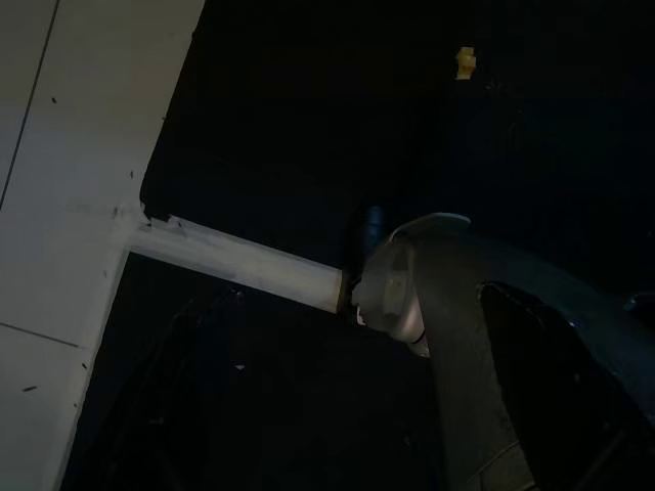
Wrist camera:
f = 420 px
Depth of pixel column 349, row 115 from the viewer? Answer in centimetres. 62.9 cm.
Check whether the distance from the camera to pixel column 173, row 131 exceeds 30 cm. Yes.
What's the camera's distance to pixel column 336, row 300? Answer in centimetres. 66.8 cm.
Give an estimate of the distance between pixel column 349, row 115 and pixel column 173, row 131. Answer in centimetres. 26.1 cm.
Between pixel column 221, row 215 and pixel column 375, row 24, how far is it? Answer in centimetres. 36.3 cm.
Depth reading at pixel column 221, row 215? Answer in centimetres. 62.9 cm.
